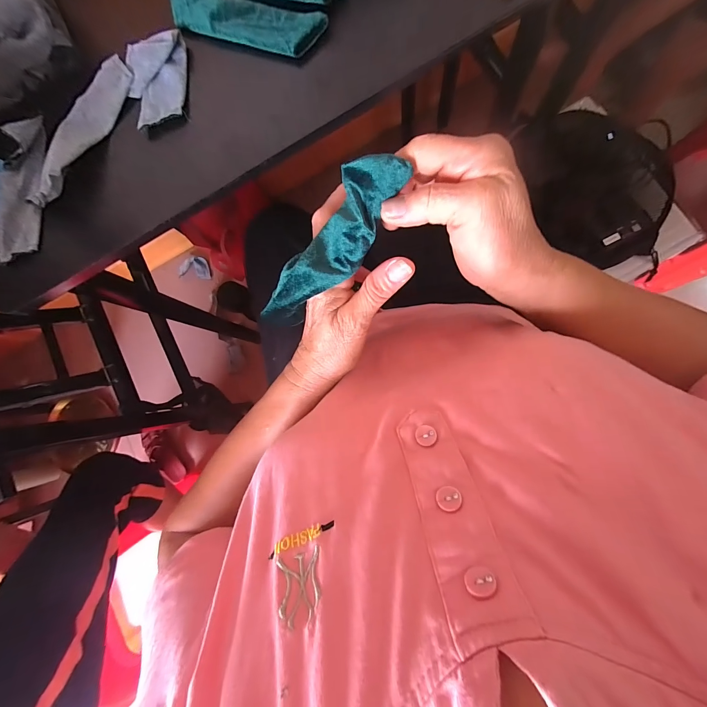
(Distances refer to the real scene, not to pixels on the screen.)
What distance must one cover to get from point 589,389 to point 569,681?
0.429ft

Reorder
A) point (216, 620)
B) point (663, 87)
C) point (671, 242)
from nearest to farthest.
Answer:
point (216, 620)
point (671, 242)
point (663, 87)

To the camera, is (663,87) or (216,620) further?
(663,87)

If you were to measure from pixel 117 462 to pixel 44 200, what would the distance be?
61.5cm

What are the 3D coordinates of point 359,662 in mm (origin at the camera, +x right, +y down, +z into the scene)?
(3, 126, 129)

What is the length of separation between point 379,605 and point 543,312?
8.11 inches

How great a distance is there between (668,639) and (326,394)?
0.712 ft

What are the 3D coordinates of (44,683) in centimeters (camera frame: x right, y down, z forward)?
(-50.0, 53.4, 51.1)

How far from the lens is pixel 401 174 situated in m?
0.206

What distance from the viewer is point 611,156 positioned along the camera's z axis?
524mm

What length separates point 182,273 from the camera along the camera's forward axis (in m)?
1.142

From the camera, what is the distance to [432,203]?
196mm

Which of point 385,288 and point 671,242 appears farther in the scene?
point 671,242

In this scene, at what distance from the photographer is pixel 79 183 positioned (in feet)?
1.203

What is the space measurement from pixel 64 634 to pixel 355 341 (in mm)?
771

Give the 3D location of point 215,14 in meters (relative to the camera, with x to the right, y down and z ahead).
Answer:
(-0.147, -0.360, 0.336)

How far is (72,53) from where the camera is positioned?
0.382 metres

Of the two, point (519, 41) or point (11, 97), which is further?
point (519, 41)

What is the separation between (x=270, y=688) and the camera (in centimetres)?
13.8

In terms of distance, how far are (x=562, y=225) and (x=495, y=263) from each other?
44.8 cm

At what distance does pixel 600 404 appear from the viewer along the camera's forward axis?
0.170m

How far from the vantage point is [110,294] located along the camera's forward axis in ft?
2.198

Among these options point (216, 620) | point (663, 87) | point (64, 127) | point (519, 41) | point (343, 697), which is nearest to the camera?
point (343, 697)
